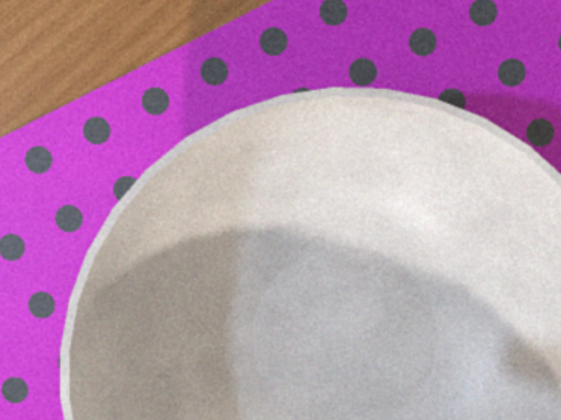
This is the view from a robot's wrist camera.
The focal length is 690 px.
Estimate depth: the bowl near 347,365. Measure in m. approx. 0.299 meters
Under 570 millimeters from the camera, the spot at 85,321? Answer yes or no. yes
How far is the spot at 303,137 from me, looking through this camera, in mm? approx. 262 millimeters
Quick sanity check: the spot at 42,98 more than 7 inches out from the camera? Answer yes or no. yes
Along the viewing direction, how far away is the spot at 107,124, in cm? approx. 30.6 centimeters
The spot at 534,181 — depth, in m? approx. 0.238 meters
